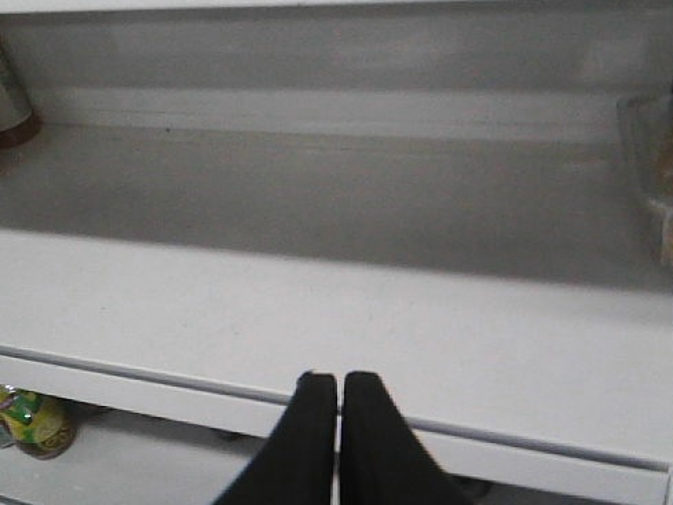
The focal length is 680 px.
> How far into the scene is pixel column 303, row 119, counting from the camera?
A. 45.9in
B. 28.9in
B.
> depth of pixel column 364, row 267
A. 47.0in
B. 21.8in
B.
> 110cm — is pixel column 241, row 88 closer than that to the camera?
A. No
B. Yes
B.
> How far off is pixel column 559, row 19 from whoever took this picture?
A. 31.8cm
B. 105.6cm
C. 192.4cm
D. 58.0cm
D.
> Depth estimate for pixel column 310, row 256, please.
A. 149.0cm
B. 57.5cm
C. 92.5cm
B.
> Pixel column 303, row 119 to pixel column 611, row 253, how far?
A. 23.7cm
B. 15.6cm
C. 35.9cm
C.
